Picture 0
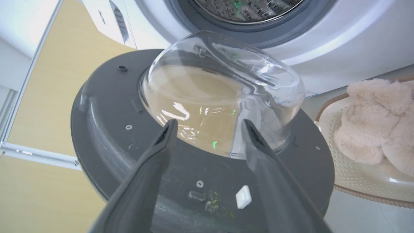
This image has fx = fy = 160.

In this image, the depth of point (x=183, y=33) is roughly 16.9 inches.
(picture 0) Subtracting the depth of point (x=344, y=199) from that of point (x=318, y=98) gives 6.1 inches.
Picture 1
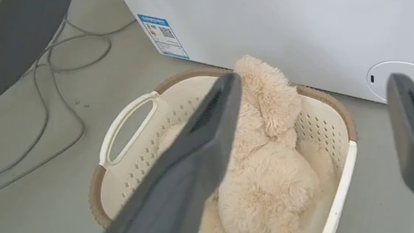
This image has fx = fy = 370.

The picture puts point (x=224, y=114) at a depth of 3.8 inches.
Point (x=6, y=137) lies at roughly 33.7 inches from the camera.
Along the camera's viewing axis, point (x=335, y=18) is 17.6 inches out.
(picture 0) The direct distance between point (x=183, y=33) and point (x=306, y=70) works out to 15.0 inches.
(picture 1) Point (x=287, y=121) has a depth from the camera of 18.8 inches.
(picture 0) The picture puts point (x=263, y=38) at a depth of 16.7 inches.
